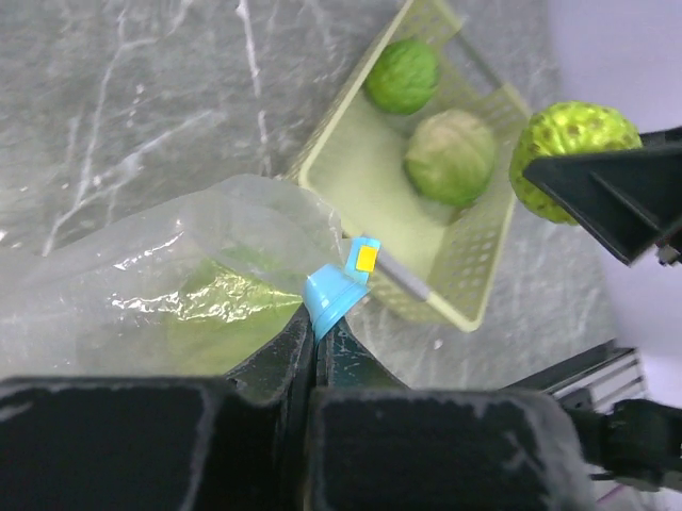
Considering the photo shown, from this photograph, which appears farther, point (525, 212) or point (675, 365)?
point (675, 365)

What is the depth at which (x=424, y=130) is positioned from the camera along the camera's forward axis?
42.1cm

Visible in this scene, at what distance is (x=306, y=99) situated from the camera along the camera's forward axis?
0.409 meters

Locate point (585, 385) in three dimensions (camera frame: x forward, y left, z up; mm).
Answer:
(609, -362, -188)

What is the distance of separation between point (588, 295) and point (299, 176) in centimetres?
58.3

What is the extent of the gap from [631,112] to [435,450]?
86.1 centimetres

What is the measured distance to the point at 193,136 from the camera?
337 mm

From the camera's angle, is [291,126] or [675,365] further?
[675,365]

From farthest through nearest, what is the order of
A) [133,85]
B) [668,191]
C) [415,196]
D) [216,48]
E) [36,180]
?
[415,196] > [216,48] > [133,85] > [36,180] > [668,191]

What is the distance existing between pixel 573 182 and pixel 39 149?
0.340m

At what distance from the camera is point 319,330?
115 mm

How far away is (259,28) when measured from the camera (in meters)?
0.392

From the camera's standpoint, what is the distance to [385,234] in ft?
1.420

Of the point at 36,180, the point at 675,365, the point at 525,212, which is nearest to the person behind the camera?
the point at 36,180

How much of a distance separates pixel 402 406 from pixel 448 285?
40.1 cm

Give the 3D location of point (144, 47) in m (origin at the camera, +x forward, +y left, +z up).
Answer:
(0.326, 0.155, 0.167)

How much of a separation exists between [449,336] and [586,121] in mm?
281

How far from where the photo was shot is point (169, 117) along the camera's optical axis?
1.078 feet

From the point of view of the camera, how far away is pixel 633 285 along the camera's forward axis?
0.714m

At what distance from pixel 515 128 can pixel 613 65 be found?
384mm

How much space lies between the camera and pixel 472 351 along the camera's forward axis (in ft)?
1.587

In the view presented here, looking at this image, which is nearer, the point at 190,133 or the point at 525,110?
the point at 190,133

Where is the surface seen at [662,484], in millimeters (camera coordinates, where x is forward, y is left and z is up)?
(425, -331, -233)
